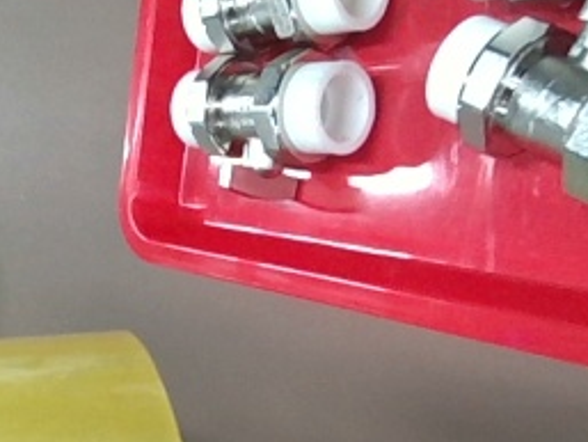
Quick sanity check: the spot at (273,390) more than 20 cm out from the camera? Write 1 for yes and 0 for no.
1

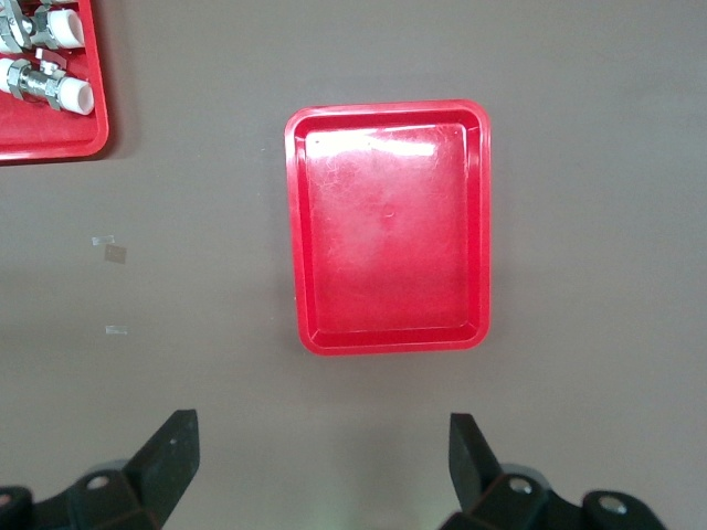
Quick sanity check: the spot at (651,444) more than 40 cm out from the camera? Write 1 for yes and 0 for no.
1

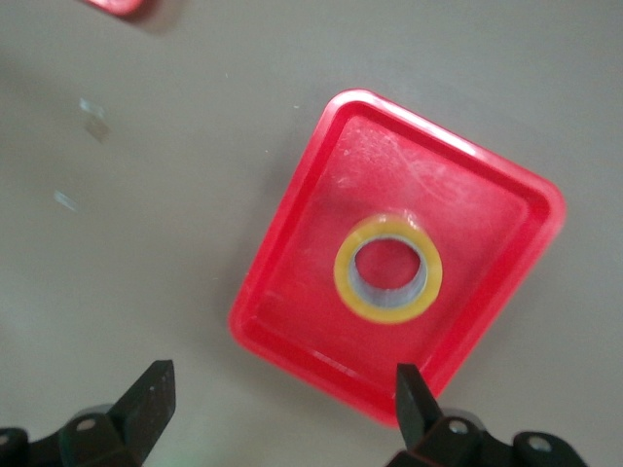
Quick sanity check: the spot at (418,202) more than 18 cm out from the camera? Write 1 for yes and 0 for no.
1

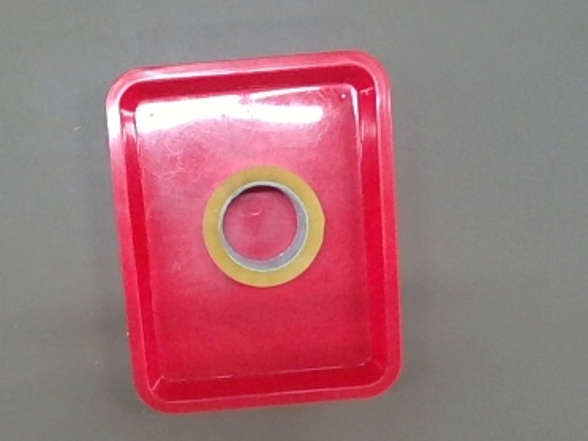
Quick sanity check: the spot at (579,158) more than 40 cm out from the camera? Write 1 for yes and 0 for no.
1

